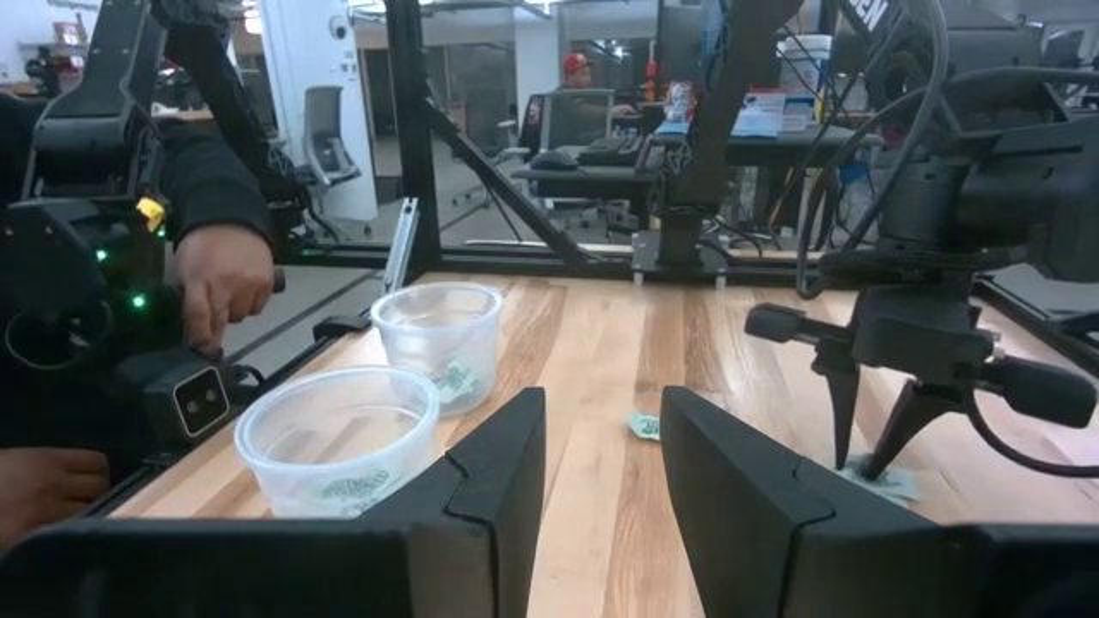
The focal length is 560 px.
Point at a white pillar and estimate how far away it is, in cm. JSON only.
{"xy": [540, 33], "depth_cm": 375.0}
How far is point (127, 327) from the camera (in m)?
0.43
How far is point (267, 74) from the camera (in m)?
3.62
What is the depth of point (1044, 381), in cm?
30.3
